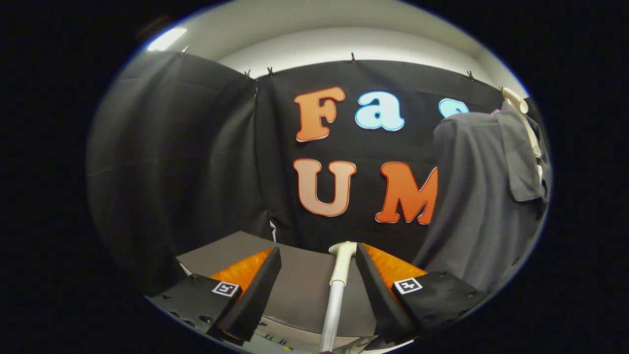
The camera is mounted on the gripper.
How much more distant from the viewpoint is the black cloth wall located at (x=196, y=157) than the flat grey tabletop located at (x=304, y=280)? Reply in plain English.
The black cloth wall located at (x=196, y=157) sits 26.9 centimetres further back.
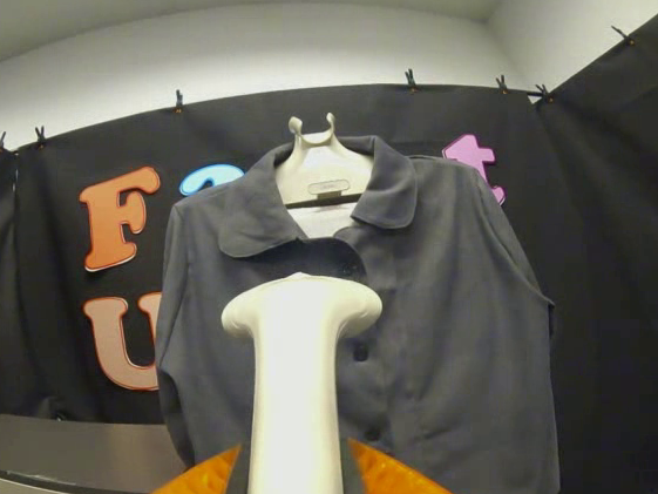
How much more distant from the viewpoint is pixel (x=571, y=295) than the dark grey collared button-front shirt located at (x=435, y=319)? Reply in plain English.
Pixel (x=571, y=295) sits 64.6 centimetres further back.
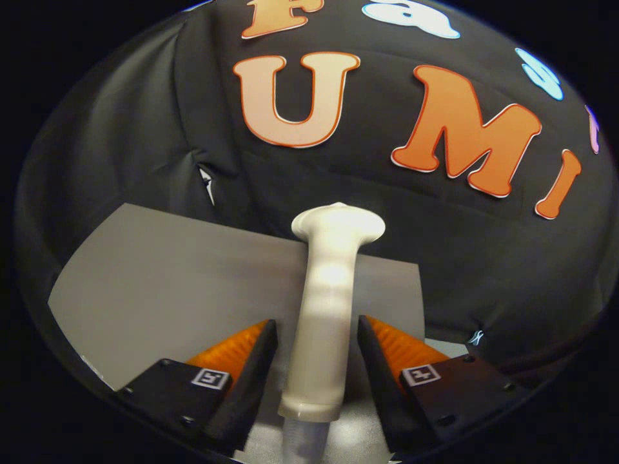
How much more distant from the viewpoint is the black cloth wall located at (x=477, y=270) than the grey table located at (x=167, y=290)? Reply in plain English.
The black cloth wall located at (x=477, y=270) sits 29.9 centimetres further back.
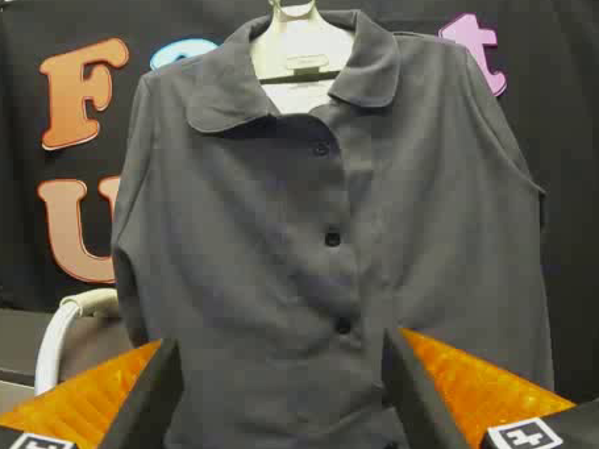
How much more distant from the viewpoint is pixel (x=24, y=121) than the dark grey buttoned shirt located at (x=332, y=254)? Reply in plain English.
Pixel (x=24, y=121) sits 59.7 centimetres further back.
